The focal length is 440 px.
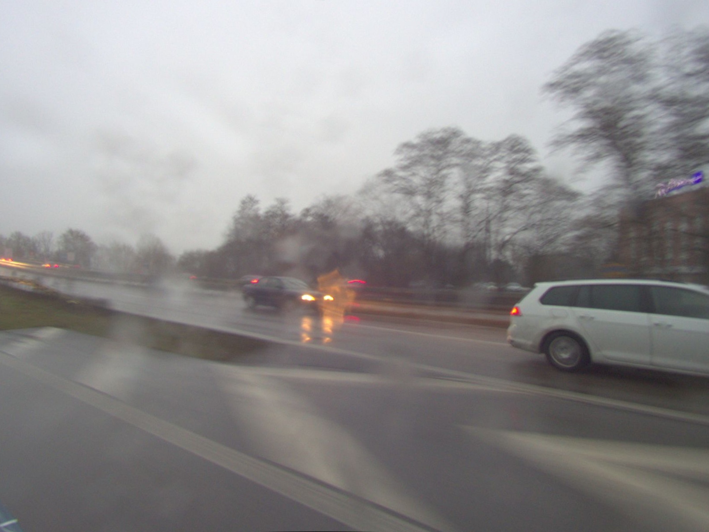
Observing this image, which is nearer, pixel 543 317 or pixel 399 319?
pixel 543 317

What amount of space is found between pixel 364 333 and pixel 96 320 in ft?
28.6

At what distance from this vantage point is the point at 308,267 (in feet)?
165

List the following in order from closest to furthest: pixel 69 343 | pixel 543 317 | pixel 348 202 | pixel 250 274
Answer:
pixel 543 317, pixel 69 343, pixel 348 202, pixel 250 274

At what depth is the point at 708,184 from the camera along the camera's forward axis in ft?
96.5

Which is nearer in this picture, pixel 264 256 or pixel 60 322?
pixel 60 322

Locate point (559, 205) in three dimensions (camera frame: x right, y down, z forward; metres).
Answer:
(20.01, -5.74, 45.02)

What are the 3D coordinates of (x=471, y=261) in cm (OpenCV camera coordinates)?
(212, -8, 827)

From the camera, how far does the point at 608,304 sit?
6.67 metres

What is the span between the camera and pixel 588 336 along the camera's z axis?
22.3 ft

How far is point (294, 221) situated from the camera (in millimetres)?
74436

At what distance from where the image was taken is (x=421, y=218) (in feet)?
168

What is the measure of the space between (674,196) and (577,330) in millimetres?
29226

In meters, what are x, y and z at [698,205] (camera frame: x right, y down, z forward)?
(21.43, -3.70, 29.33)

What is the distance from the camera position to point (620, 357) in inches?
256

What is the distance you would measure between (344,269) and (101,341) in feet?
134

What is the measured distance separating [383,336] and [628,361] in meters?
6.25

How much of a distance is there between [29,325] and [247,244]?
51244mm

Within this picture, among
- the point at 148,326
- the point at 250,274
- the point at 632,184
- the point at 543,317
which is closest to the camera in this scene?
the point at 543,317

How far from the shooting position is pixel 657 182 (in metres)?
30.2

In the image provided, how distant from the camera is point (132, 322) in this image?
13.2 metres

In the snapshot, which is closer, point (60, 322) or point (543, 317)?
point (543, 317)

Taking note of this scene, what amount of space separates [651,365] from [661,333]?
436 mm
